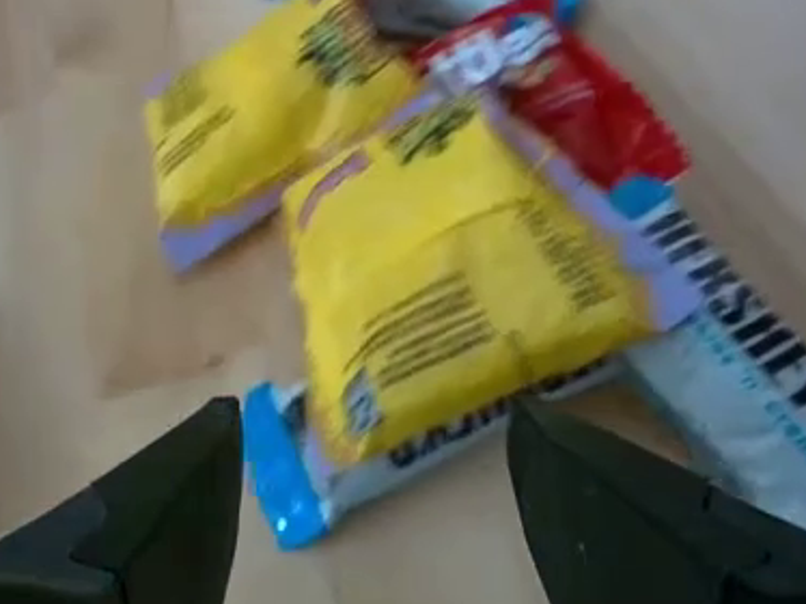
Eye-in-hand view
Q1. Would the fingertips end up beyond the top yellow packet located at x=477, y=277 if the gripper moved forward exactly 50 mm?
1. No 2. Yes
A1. 2. Yes

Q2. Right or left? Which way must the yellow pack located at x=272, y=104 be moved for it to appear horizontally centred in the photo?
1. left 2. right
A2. 2. right

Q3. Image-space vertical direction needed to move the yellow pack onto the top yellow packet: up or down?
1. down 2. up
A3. 1. down

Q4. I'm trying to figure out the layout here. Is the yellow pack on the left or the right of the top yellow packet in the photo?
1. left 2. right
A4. 1. left

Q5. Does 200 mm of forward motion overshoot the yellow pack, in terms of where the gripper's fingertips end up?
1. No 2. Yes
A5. 2. Yes

